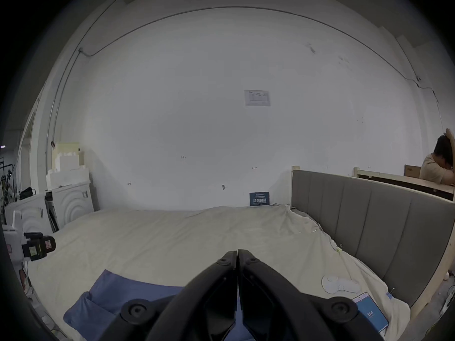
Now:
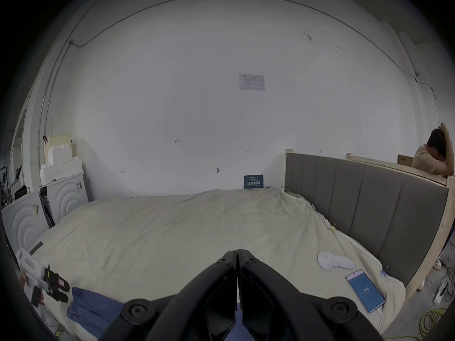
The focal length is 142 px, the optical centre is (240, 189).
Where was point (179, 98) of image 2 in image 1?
[186, 114]
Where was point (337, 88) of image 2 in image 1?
[342, 101]
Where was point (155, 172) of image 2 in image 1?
[161, 186]
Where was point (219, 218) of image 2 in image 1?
[223, 237]
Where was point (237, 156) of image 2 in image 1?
[243, 173]
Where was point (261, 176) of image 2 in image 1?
[267, 193]
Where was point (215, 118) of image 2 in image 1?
[222, 134]
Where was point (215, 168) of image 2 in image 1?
[220, 185]
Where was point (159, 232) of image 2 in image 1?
[161, 249]
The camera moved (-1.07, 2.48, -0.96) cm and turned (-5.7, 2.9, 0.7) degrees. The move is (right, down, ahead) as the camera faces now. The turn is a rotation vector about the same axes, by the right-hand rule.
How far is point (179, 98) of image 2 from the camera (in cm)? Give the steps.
Same point in image 1: (186, 114)
Lens distortion: too large to triangulate
Estimated depth ~ 100.1 cm
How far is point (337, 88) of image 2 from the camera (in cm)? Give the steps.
Same point in image 1: (342, 101)
Lens distortion: too large to triangulate
Estimated depth ~ 107.6 cm
